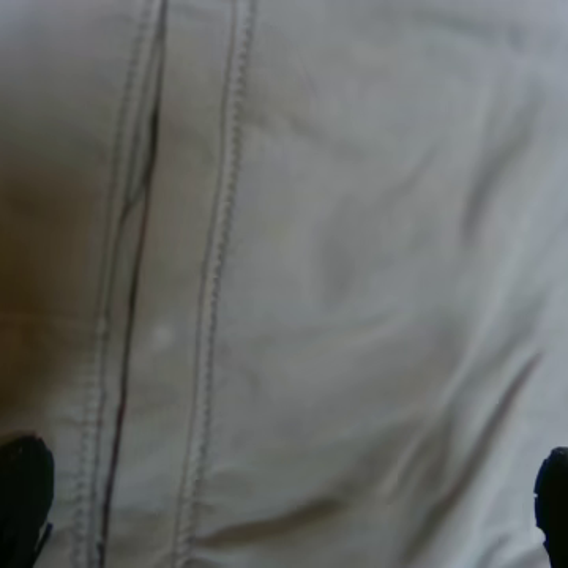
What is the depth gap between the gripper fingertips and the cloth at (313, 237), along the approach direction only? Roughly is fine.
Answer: Around 7 centimetres
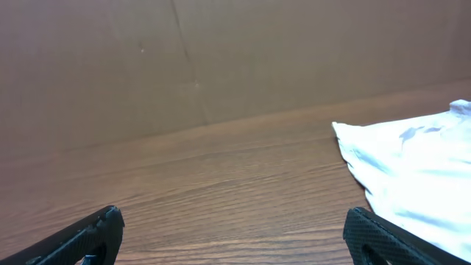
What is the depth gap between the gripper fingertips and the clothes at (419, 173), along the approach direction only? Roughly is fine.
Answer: Around 20 centimetres
